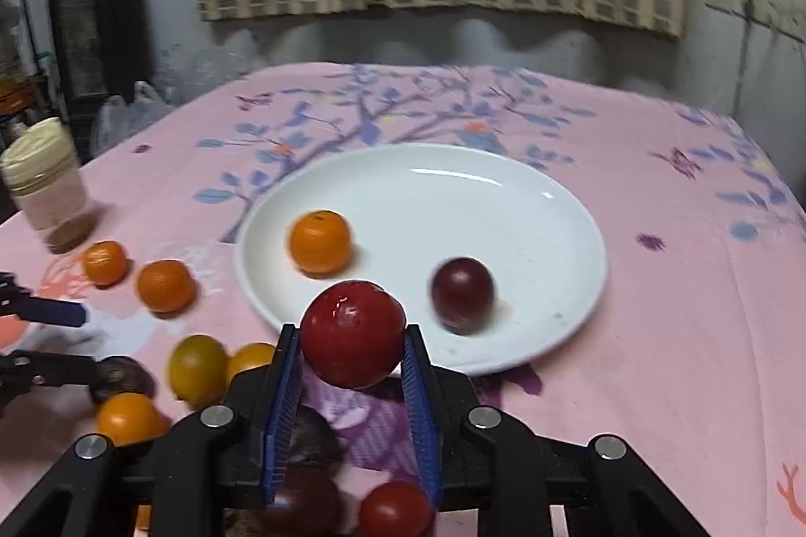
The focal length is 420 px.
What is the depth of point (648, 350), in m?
0.206
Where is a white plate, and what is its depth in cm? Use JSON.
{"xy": [522, 202], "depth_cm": 33.1}
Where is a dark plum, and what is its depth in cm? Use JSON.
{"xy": [463, 286], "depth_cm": 22.6}
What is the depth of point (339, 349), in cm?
11.3
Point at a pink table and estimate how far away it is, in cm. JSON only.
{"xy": [693, 347], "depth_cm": 19.6}
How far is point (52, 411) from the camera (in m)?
0.209
